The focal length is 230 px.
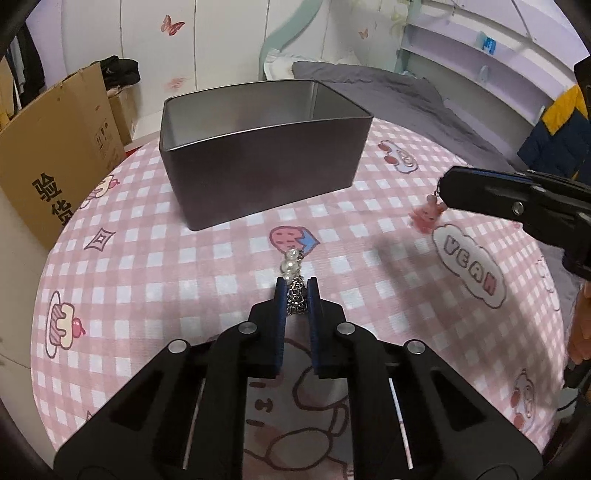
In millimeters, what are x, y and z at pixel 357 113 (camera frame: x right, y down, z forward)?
(46, -88, 157)

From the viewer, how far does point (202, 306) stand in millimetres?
117

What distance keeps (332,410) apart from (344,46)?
1708 mm

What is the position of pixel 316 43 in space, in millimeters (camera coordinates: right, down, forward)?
(118, -1144, 1079)

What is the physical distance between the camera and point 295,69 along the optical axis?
0.994m

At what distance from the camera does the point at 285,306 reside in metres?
0.097

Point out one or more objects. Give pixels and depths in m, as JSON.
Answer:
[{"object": "dark metal tin", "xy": [265, 162], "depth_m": 0.133}, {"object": "pink checked tablecloth", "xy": [148, 258], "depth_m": 0.130}]

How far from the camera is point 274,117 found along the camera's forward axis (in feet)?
0.682

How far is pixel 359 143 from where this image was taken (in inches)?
6.15

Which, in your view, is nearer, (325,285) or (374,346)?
(374,346)

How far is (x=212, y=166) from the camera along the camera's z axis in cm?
11.7

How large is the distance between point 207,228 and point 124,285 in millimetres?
73

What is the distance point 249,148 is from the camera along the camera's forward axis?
0.392 ft

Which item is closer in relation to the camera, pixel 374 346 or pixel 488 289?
pixel 374 346

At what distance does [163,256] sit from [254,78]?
1.362m

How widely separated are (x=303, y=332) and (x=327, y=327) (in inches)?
1.53

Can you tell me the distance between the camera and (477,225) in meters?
0.184

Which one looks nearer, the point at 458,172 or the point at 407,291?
the point at 458,172
